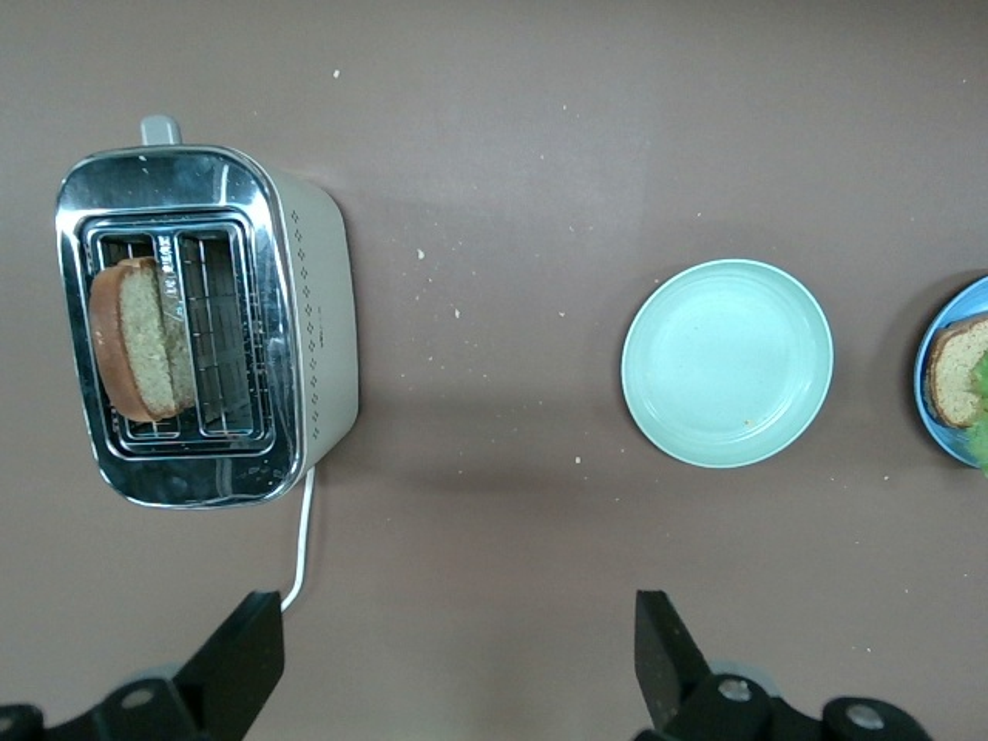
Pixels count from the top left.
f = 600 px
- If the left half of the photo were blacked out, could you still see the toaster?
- no
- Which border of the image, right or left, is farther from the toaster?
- right
